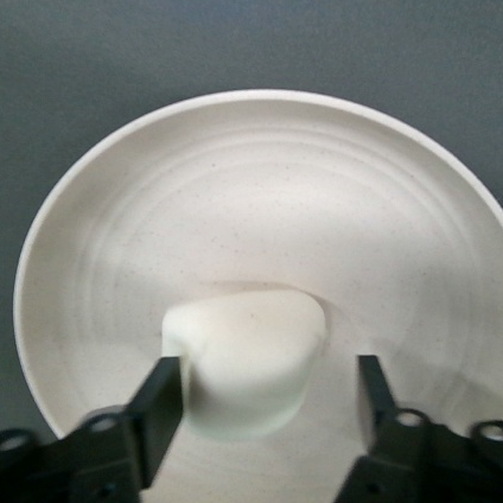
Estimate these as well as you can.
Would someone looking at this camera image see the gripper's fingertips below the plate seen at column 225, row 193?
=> yes
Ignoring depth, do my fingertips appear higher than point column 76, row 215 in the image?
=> no
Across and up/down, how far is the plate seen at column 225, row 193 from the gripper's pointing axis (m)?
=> left by 0.02 m and up by 0.07 m
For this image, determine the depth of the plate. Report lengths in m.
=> 0.18 m
